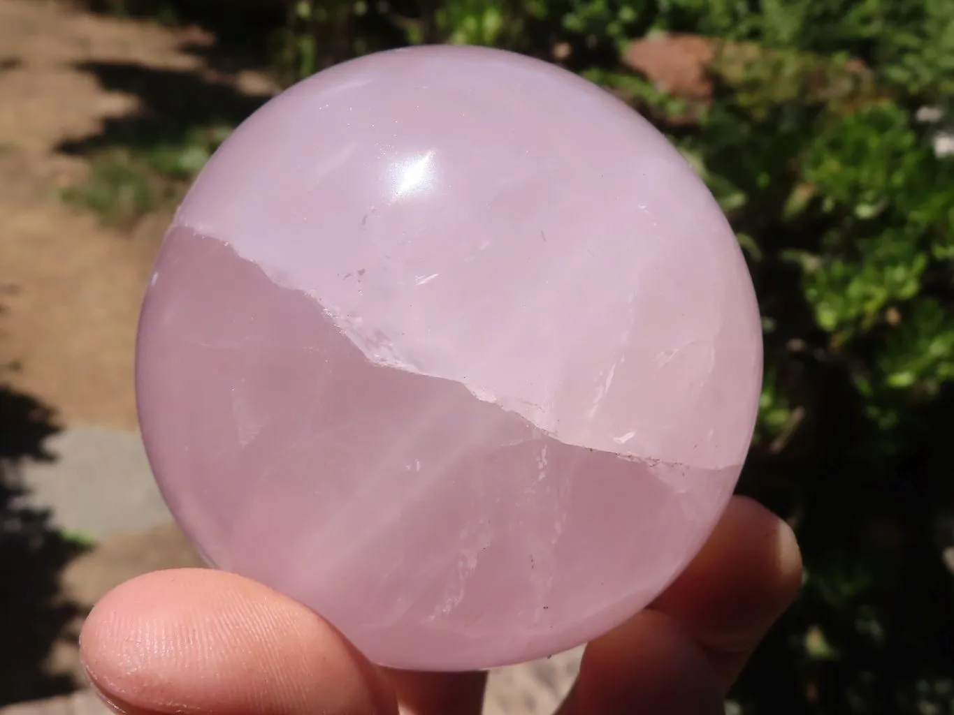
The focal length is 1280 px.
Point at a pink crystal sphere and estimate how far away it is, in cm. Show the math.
Position in the image: (452, 357)
Edge pixels: (199, 180), (705, 537)
Size in pixels = √((705 - 199)² + (537 - 180)²) = 619 px
Physical size ≈ 6.5 cm
Depth = focal length · physical size / size in pixels = 1280 · 6.5 / 619 = 13.4 cm
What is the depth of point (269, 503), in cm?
13.5
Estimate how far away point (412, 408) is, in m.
0.13
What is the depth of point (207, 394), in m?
0.14
